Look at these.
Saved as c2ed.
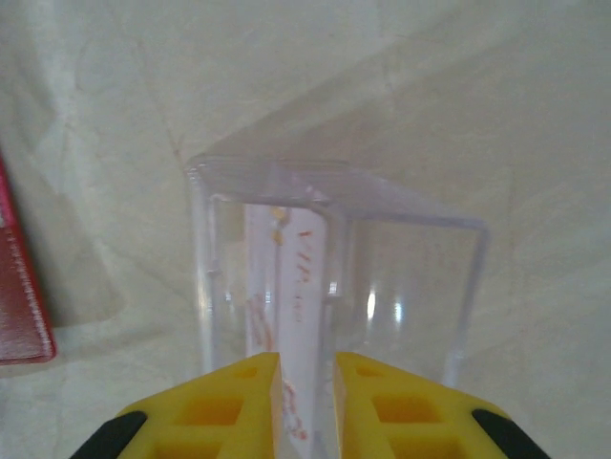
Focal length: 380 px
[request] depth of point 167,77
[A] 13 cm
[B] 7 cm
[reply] [A]
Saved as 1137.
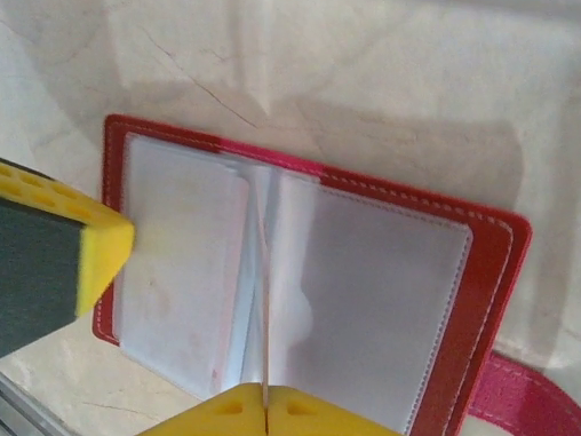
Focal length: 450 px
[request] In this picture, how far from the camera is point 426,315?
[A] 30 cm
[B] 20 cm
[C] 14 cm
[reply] [C]
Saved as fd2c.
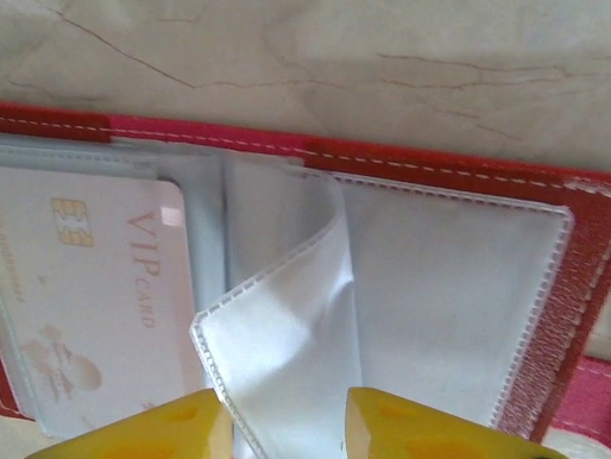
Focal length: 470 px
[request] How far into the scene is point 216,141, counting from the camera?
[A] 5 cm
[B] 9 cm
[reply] [B]
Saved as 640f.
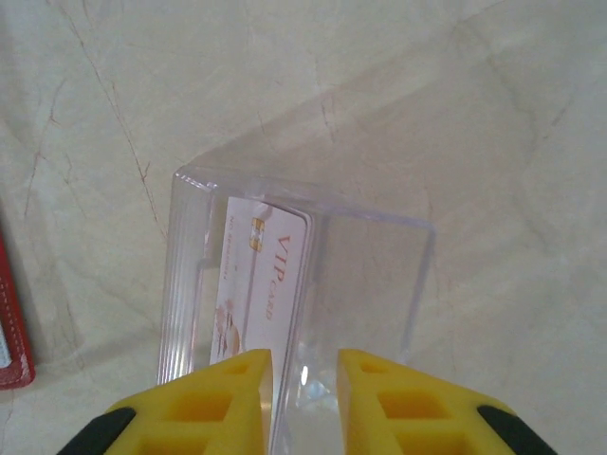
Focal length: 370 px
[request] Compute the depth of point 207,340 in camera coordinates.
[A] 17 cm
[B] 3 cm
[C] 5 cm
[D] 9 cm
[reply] [A]
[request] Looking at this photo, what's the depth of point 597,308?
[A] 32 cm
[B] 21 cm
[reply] [B]
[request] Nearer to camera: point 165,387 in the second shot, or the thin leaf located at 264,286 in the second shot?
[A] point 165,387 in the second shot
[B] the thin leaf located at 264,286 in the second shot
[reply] [B]
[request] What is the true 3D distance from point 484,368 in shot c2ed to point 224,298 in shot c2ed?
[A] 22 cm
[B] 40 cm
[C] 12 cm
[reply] [C]
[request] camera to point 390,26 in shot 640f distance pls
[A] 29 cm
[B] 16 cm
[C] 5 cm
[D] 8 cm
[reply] [B]
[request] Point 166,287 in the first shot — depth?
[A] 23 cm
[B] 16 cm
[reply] [B]
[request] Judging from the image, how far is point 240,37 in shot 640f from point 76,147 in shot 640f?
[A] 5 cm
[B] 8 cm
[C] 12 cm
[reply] [B]
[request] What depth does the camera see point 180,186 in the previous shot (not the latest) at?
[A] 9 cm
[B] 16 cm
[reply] [A]
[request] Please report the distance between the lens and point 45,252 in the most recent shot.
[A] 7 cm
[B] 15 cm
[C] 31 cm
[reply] [B]
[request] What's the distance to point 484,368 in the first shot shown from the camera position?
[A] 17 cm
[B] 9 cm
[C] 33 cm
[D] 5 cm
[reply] [A]
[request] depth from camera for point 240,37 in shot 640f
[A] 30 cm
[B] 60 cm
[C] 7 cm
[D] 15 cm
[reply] [D]
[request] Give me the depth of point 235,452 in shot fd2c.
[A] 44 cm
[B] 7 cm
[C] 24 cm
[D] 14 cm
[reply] [D]
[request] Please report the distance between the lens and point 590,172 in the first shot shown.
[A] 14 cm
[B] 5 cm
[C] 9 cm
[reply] [A]
